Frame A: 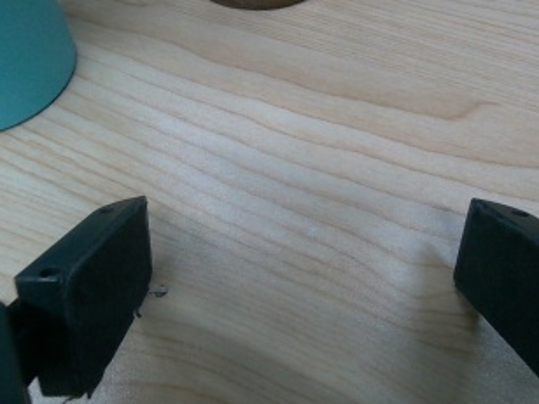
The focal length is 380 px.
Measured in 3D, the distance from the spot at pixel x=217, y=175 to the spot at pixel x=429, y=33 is 9.9 centimetres.
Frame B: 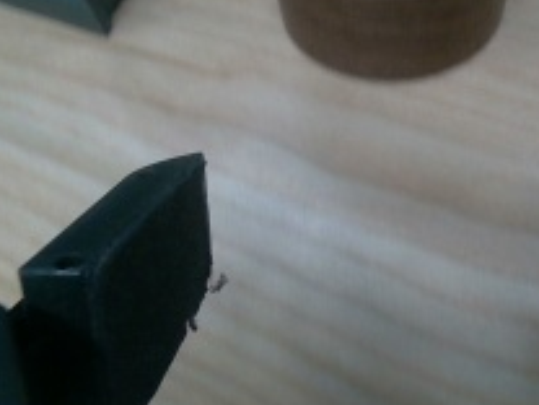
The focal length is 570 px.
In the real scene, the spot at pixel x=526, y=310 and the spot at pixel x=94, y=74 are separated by 13.3 centimetres, point to point.
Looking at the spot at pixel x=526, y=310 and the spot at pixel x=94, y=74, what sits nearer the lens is the spot at pixel x=526, y=310.
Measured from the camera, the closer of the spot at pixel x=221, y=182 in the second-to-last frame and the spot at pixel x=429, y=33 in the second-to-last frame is the spot at pixel x=221, y=182 in the second-to-last frame.
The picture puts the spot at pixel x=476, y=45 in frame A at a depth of 14.2 centimetres.
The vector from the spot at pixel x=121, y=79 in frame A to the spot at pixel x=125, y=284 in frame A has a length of 8.7 centimetres.
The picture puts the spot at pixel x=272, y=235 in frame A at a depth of 10.8 centimetres.
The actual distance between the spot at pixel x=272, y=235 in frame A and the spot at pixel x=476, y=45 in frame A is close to 10.8 centimetres.
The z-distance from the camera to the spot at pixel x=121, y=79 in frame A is 13.5 centimetres.
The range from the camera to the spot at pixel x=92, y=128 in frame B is 16.1 centimetres.
